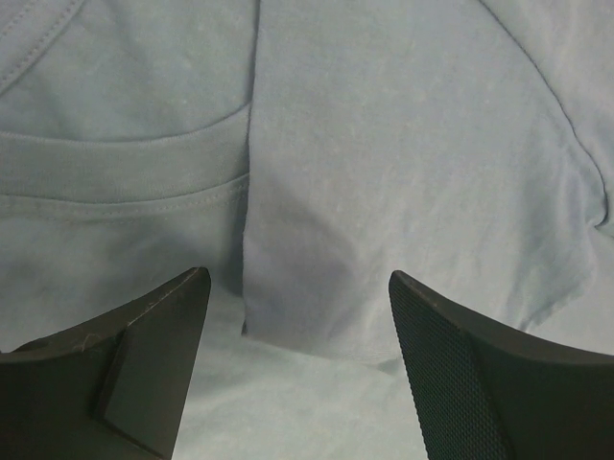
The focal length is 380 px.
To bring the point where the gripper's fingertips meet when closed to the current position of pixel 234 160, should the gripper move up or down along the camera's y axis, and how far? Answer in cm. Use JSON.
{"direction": "up", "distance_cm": 4.6}

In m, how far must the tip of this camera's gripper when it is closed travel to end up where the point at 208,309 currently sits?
0.041

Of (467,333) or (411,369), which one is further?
(411,369)

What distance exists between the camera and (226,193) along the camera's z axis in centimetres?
14.6

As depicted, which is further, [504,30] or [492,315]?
[492,315]

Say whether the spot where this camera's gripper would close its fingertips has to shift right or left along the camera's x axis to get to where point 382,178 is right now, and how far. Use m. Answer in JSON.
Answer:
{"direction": "right", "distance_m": 0.038}

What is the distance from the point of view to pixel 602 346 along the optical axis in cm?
27.7

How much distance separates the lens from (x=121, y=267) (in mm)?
142

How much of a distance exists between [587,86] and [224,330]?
0.714 feet

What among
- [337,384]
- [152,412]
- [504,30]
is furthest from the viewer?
[337,384]

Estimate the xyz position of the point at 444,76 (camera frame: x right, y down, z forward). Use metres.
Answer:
(0.063, -0.068, 0.162)

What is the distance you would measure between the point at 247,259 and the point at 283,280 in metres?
0.020

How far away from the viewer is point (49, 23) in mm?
111

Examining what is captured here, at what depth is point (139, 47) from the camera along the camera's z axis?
0.121 metres

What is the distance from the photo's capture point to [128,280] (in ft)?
0.473

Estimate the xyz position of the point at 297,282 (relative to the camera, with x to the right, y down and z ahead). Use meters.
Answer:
(-0.001, 0.022, 0.170)

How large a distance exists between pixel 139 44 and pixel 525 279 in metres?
0.230

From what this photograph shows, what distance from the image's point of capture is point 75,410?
6.4cm

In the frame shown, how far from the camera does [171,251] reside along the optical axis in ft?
0.478

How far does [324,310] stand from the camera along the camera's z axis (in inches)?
7.10

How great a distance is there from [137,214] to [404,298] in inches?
3.91

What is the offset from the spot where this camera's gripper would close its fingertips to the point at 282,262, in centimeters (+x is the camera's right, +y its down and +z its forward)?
(-0.6, -0.6, 1.5)

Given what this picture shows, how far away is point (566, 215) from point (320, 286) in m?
0.156

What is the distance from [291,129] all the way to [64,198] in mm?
85

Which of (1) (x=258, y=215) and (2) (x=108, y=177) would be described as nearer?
(2) (x=108, y=177)

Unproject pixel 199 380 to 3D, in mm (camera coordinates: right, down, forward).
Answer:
(-45, 67, 169)

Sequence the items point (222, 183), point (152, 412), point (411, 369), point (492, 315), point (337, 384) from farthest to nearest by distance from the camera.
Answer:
point (492, 315) → point (337, 384) → point (222, 183) → point (411, 369) → point (152, 412)
